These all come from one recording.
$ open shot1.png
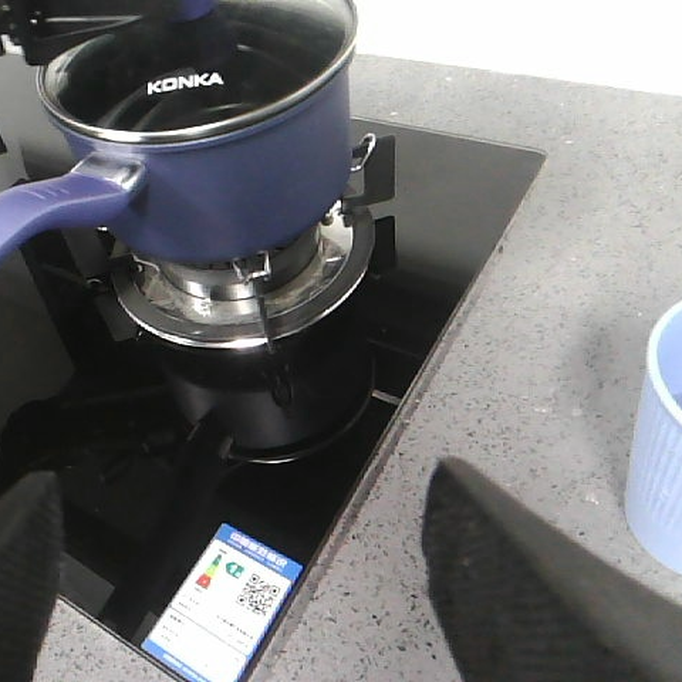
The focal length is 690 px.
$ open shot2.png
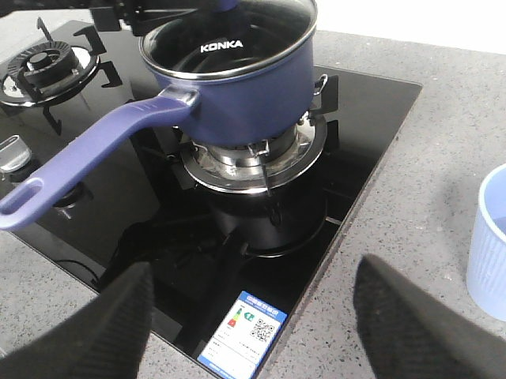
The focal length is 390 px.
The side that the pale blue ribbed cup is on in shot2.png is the right.
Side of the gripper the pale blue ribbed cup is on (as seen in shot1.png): right
